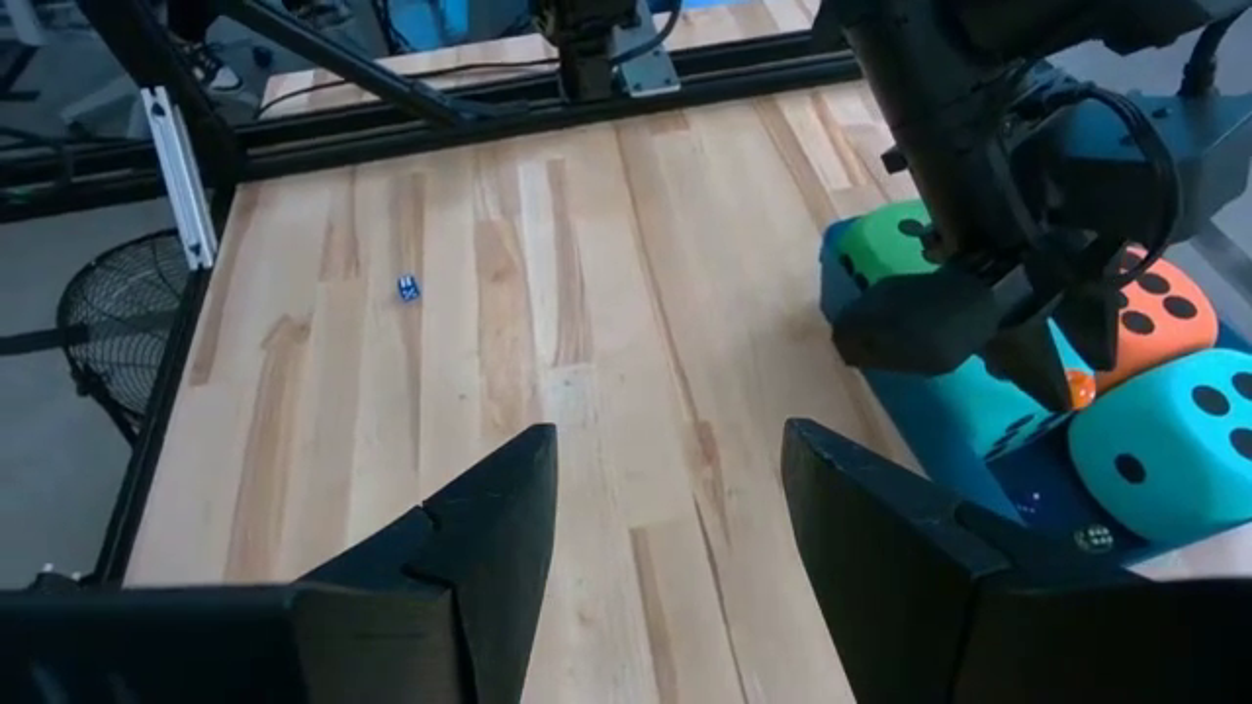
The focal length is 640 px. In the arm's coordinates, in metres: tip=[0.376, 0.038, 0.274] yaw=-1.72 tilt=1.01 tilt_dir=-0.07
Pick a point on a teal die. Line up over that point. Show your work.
Teal die: at (1162, 431)
Where the gripper would land: below the picture
Error right in the picture ≈ 0.240 m
Error up in the picture ≈ 0.110 m
Picture right, in the arm's axes = (cos(yaw), sin(yaw)) = (cos(-1.72), sin(-1.72)) = (-0.149, -0.989)
Picture up, in the arm's axes = (-sin(yaw), cos(yaw)) = (0.989, -0.149)
Move = error right × picture right + error up × picture up = 0.240 × (-0.149, -0.989) + 0.110 × (0.989, -0.149) = (0.073, -0.254) m
Target = tip + move = (0.376, 0.038) + (0.073, -0.254) = (0.449, -0.216) m
Distance to move = √(0.073² + (-0.254)²) = 0.264 m
Already lined up (within 0.02 m)? 0.264 ≥ 0.02, so no
